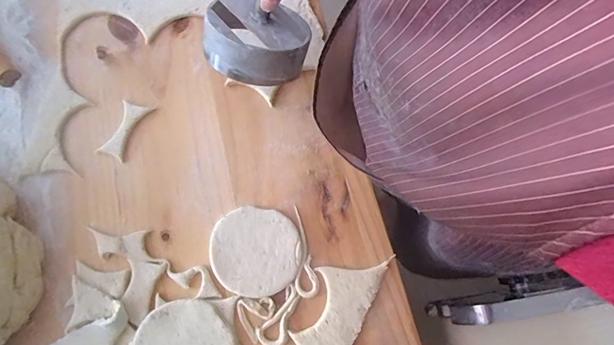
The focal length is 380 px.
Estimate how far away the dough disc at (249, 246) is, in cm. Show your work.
Edge pixels: (255, 206), (255, 298)
Actual size ~ 11.2 cm
Size in pixels = 298 - 206 = 92 px
Depth = focal length * actual size / size in pixels = 380 * 11.2 / 92 = 46.3 cm
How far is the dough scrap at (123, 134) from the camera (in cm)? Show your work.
Edge pixels: (139, 105), (112, 155)
Actual size ~ 7.4 cm
Size in pixels = sqrt((139 - 112)**2 + (155 - 105)**2) = 57 px
Depth = focal length * actual size / size in pixels = 380 * 7.4 / 57 = 49.3 cm
